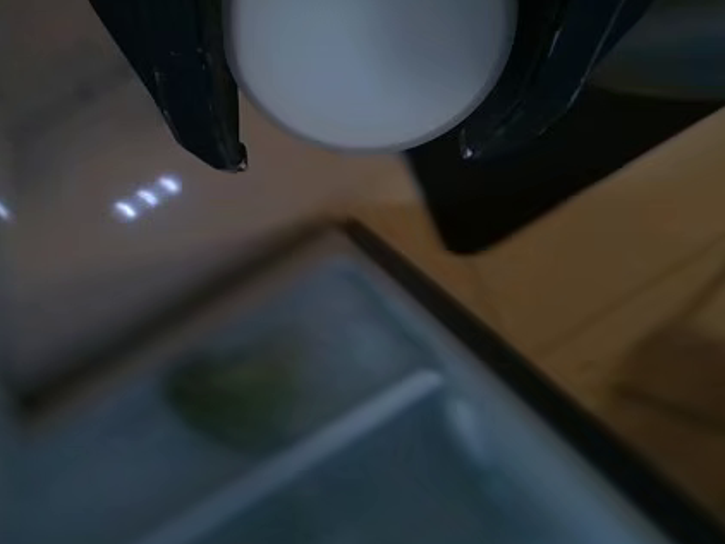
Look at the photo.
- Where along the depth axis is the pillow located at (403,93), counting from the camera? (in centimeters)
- no pillow in view
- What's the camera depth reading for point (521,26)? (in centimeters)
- around 8.4 cm
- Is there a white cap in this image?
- yes
